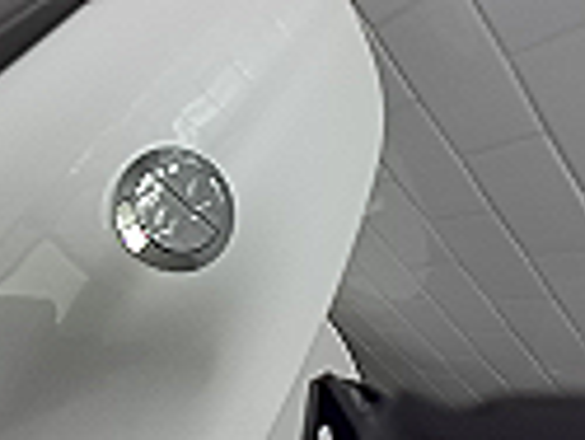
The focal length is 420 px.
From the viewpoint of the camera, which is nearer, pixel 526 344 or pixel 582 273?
pixel 582 273

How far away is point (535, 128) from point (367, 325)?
50.5 centimetres

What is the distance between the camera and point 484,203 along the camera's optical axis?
472 mm

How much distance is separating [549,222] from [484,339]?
28.7 centimetres

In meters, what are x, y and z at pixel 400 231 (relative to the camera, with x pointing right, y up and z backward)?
(0.141, -0.016, -0.565)

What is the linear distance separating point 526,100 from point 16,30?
0.389 meters

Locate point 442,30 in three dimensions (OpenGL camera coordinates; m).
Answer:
(0.127, 0.162, -0.372)

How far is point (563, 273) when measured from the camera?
19.57 inches

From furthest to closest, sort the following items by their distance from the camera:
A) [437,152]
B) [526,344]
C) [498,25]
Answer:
[526,344]
[437,152]
[498,25]

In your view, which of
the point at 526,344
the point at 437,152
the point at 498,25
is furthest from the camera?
the point at 526,344

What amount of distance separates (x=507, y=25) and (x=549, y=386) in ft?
1.839

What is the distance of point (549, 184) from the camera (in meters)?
0.423

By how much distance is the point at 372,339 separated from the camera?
33.02 inches

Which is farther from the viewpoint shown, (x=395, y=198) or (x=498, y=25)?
(x=395, y=198)

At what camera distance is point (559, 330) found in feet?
1.890

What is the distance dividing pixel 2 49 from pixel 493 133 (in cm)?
40.1

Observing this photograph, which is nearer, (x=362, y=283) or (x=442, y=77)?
(x=442, y=77)

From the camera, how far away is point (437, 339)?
730 mm

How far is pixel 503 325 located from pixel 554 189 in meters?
0.274

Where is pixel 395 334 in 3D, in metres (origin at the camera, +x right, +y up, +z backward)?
(0.189, -0.212, -0.785)

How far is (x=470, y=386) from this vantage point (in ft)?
2.676

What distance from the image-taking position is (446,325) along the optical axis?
2.257 feet

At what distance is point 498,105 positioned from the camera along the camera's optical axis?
1.281 feet
